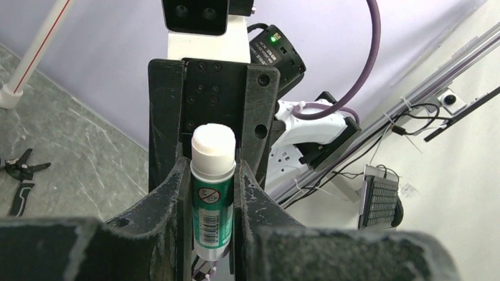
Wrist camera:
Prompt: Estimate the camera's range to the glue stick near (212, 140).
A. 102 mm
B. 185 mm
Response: A

